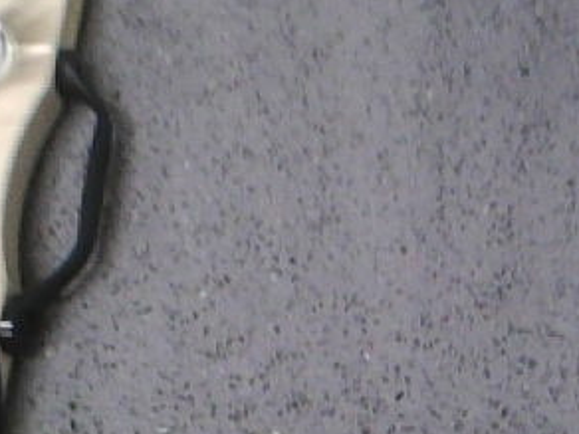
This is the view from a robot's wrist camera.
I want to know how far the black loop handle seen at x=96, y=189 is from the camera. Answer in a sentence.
Looking through the camera, the black loop handle seen at x=96, y=189 is about 12.6in away.

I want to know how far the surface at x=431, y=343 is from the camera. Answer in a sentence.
Looking through the camera, the surface at x=431, y=343 is about 11.3in away.

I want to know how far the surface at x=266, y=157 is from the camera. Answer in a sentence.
Looking through the camera, the surface at x=266, y=157 is about 13.1in away.

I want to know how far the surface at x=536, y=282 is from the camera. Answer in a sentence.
Looking through the camera, the surface at x=536, y=282 is about 11.5in away.

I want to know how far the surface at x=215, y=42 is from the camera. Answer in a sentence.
Looking through the camera, the surface at x=215, y=42 is about 14.3in away.

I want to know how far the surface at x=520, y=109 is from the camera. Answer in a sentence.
Looking through the camera, the surface at x=520, y=109 is about 12.9in away.

